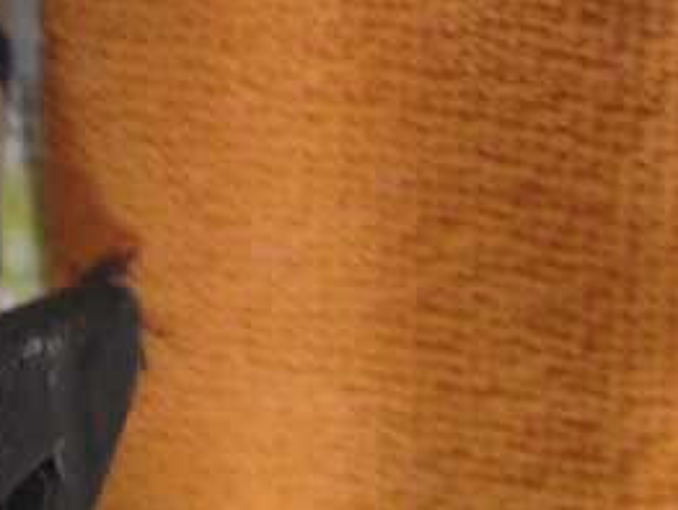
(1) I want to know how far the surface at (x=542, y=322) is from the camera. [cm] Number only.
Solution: 14.8
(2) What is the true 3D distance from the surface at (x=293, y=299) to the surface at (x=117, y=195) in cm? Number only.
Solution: 1.9
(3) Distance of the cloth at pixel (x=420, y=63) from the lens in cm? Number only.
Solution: 14.4
